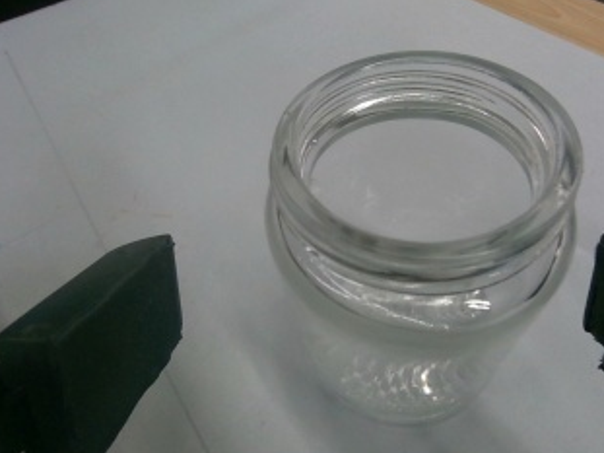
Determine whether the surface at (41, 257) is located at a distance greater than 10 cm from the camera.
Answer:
Yes
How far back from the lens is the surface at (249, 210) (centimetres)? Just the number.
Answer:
21.2
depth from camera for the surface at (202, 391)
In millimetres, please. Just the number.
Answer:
163
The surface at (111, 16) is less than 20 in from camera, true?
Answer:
Yes
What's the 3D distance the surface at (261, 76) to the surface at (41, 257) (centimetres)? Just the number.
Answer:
16.3
